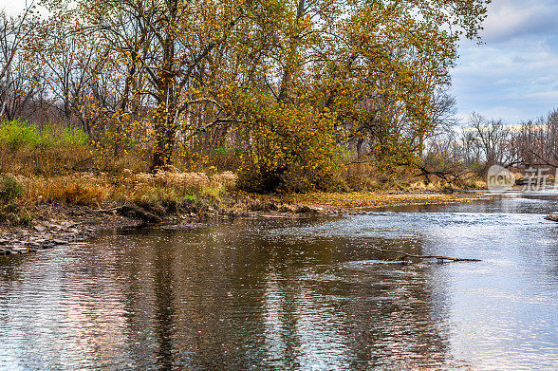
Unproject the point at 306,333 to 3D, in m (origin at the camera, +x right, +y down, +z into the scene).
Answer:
(0.30, 1.58, 6.79)

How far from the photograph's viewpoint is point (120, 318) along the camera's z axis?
24.8 feet

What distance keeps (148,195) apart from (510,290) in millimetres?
13683

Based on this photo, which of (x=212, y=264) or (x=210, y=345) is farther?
(x=212, y=264)

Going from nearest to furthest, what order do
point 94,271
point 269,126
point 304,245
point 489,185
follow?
point 94,271 < point 304,245 < point 269,126 < point 489,185

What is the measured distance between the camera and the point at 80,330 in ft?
22.9

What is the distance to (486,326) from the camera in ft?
23.3

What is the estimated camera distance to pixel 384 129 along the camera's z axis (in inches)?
1002

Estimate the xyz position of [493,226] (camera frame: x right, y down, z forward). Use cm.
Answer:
(657, 125, 1908)

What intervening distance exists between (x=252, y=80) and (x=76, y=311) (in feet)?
61.8

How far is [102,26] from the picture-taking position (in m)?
25.4

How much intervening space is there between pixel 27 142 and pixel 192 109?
19.3ft

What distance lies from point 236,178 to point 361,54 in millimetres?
7260

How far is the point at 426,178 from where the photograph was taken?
142ft

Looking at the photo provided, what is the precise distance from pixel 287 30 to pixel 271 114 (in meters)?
3.37

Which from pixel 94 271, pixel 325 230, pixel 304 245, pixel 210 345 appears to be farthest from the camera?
pixel 325 230

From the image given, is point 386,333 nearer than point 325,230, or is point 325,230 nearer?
point 386,333

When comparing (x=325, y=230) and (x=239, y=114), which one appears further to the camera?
(x=239, y=114)

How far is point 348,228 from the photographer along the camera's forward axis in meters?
18.5

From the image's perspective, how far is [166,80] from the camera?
79.0 feet

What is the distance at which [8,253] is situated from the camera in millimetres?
12743

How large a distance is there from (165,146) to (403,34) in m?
10.9

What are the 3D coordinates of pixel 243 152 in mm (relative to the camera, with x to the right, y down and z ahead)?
(-1466, -1379, 26457)
